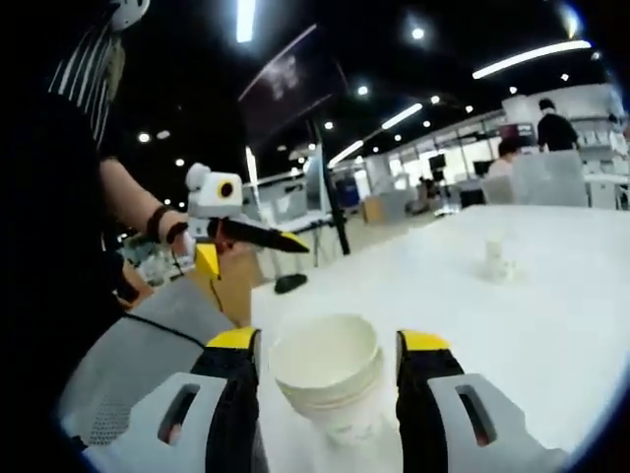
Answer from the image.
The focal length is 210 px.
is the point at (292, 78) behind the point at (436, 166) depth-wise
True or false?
false
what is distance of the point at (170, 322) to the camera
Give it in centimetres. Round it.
roughly 21 centimeters
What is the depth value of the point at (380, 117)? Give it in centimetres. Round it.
roughly 423 centimeters
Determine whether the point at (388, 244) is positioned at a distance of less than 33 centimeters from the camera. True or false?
false
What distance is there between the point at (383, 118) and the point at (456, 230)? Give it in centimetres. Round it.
roughly 476 centimeters
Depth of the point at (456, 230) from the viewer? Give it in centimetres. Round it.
roughly 66 centimeters
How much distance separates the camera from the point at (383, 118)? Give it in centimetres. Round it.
roughly 432 centimeters
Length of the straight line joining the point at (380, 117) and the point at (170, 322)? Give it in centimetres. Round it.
roughly 525 centimeters
